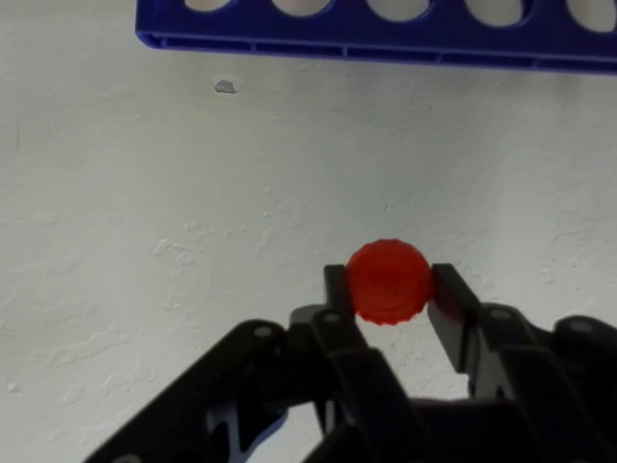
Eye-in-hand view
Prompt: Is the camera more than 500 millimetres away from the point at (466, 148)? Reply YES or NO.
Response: NO

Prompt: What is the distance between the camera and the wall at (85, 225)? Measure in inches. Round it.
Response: 12 inches

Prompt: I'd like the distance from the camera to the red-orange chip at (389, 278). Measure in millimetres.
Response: 157 millimetres

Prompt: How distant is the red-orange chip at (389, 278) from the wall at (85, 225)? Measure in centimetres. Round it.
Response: 23 centimetres

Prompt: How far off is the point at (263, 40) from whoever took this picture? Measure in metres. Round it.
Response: 0.17 metres

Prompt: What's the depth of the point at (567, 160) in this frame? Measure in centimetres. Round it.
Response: 33 centimetres

